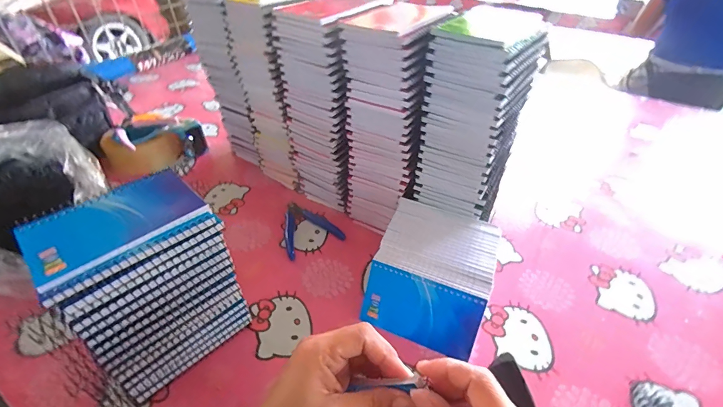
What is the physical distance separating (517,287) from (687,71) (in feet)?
4.338

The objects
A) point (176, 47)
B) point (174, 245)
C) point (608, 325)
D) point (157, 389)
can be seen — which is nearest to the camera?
point (174, 245)

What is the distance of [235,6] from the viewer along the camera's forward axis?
0.503 m

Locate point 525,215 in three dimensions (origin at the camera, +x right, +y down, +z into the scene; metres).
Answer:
(0.262, 0.018, 0.581)

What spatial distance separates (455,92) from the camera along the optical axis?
39.8 centimetres

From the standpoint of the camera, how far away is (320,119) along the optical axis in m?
0.507

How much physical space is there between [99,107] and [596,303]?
83.7 cm

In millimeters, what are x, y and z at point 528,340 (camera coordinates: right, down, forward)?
(193, 158, 420)

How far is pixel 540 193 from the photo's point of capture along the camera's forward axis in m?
0.613

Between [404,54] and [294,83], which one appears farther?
[294,83]

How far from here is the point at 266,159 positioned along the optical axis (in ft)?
2.160

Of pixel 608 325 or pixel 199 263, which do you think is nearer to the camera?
pixel 199 263

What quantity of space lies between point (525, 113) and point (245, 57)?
1.850ft

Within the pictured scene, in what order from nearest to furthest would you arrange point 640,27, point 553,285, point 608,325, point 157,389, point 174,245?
point 174,245, point 157,389, point 608,325, point 553,285, point 640,27

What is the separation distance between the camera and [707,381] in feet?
1.260

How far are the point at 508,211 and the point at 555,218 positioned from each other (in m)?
0.073

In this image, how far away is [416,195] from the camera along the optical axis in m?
0.486

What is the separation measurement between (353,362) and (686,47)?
1.621m

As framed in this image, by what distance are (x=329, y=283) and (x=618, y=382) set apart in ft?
1.106

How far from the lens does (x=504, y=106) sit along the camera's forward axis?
376 millimetres

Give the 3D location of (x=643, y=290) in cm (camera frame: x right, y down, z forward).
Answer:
(36.2, 11.2, 46.8)

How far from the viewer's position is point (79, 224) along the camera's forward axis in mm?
328

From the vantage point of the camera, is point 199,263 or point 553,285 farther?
point 553,285
